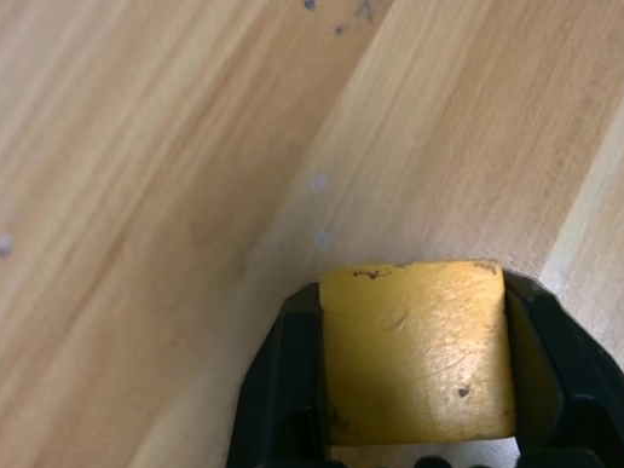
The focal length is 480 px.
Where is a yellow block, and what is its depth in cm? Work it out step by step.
Position in the image: (419, 353)
Edge pixels: (410, 264), (424, 443)
Size in the image = √((424 - 410)² + (443 - 264)²) = 180 px
Physical size ≈ 4.0 cm
Distance from the camera = focal length · physical size / size in the image = 480 · 4.0 / 180 = 10.7 cm
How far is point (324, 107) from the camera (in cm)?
15.0
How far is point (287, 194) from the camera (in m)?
0.146
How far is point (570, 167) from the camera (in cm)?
14.5
